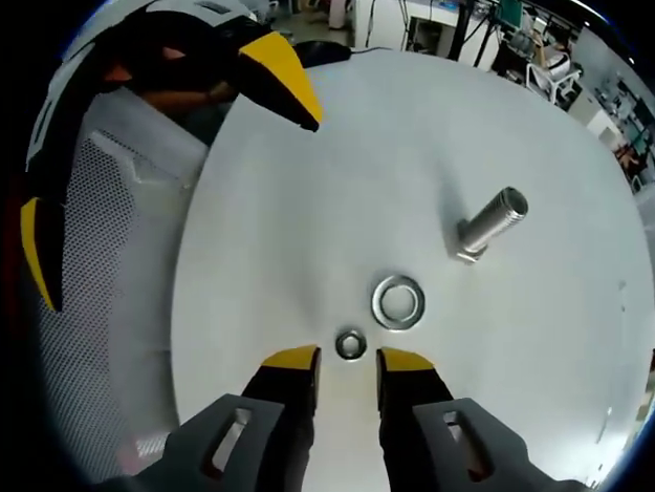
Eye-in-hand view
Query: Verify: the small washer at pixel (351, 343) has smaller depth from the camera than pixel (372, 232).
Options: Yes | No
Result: Yes
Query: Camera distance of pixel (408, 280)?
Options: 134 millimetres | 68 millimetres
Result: 134 millimetres
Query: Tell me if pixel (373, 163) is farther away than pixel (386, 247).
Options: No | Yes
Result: Yes
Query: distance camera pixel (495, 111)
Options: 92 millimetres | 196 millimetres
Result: 196 millimetres
